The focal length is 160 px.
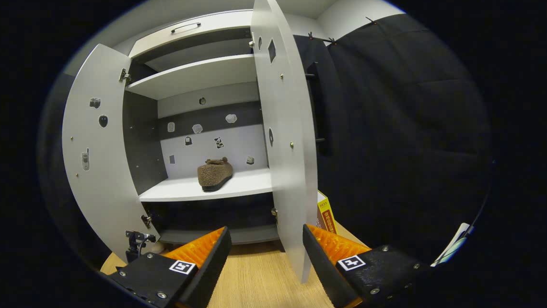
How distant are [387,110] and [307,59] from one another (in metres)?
0.648

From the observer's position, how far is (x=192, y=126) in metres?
0.634

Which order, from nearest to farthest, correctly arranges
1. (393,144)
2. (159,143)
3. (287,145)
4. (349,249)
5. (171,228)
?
(349,249)
(287,145)
(171,228)
(159,143)
(393,144)

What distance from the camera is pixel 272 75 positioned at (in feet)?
0.729

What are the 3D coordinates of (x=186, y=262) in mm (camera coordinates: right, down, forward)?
(-58, 85, 66)

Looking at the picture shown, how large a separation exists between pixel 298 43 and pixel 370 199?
4.448ft

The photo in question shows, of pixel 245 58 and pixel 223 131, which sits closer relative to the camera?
pixel 245 58

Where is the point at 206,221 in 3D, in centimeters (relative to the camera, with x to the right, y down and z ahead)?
(-28.6, 33.5, 55.5)

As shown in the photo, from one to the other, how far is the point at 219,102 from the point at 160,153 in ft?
1.332

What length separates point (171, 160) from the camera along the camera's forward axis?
633 millimetres

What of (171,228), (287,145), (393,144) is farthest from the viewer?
(393,144)

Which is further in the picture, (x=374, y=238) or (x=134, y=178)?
(x=374, y=238)

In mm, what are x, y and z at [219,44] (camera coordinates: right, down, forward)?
(-217, -532, 456)

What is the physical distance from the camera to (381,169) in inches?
31.99

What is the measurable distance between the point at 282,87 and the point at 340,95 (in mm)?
926

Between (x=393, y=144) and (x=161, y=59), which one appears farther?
(x=393, y=144)

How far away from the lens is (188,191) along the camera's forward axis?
1.441 feet

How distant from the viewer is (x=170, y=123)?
60.5 centimetres

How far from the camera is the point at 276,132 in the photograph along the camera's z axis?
26.7cm

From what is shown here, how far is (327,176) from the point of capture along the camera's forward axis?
37.47 inches

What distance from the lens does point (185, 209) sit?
659 millimetres

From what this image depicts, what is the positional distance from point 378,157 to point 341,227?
1.832ft

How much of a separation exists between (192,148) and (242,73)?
0.448 meters
